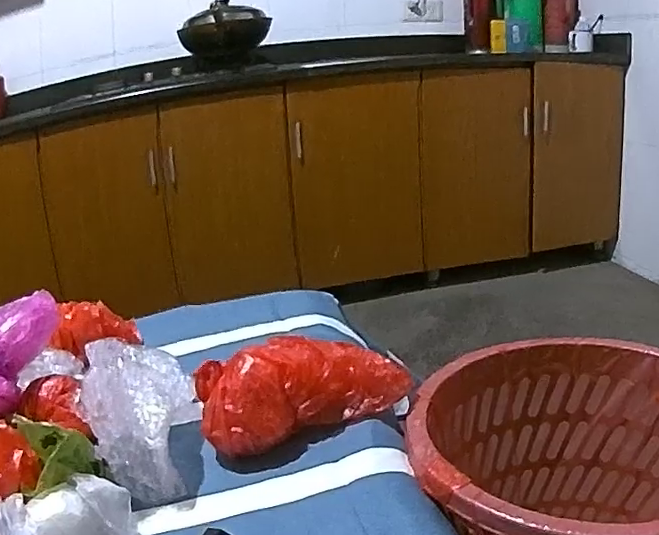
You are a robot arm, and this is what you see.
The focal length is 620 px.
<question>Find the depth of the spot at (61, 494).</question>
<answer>31.9 cm</answer>
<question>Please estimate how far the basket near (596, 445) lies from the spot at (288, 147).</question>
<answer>144.3 cm</answer>
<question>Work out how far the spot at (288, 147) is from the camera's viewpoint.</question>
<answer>181.7 cm</answer>
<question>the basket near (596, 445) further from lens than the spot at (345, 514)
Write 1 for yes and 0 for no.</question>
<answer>1</answer>
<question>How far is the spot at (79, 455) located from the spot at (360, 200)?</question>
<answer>160.4 cm</answer>
